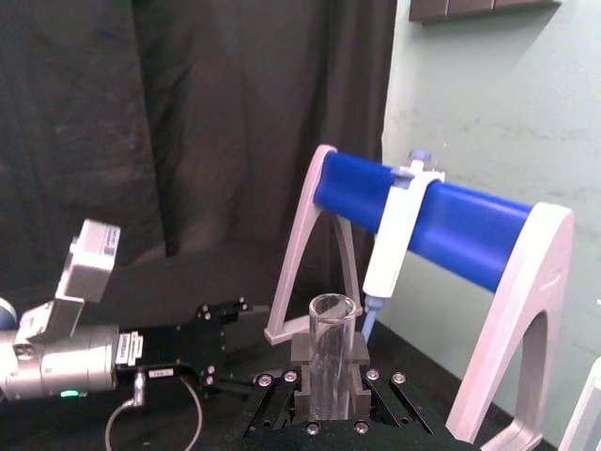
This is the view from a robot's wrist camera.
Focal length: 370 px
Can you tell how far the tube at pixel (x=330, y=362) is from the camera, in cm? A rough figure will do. Looks like 14 cm.
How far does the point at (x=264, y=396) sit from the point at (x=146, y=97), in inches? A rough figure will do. It's about 26 in.
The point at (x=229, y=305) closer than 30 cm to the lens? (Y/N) N
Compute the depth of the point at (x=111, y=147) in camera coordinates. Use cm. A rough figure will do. Maybe 64 cm.
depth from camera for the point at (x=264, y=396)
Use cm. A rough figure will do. It's about 12 cm away.
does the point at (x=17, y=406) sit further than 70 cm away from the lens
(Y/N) N
